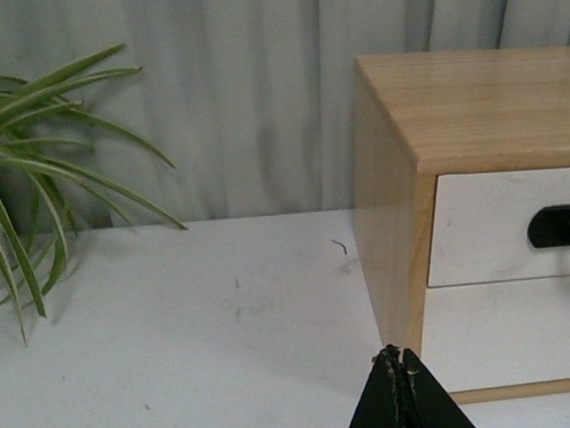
- Where along the depth axis is the spot at (11, 126), counting from the camera?
- 21.3 in
- What's the camera depth reading for the spot at (547, 214)?
- 12.2 in
- The spot at (107, 375): less than 10 in from camera? Return a boolean.
- False
- How far does the spot at (260, 321) lie from the point of view of this shot?
- 19.8 in
- Compute the norm of the vector from the spot at (547, 214) to the spot at (43, 298).
- 18.5 in
- Give the 3D distance separating the spot at (260, 321) and the spot at (196, 11).
- 12.4 in
- depth from camera for the spot at (196, 11)
- 21.8 in
- What's the z-distance of the spot at (175, 357) from the camera?
- 18.3 in
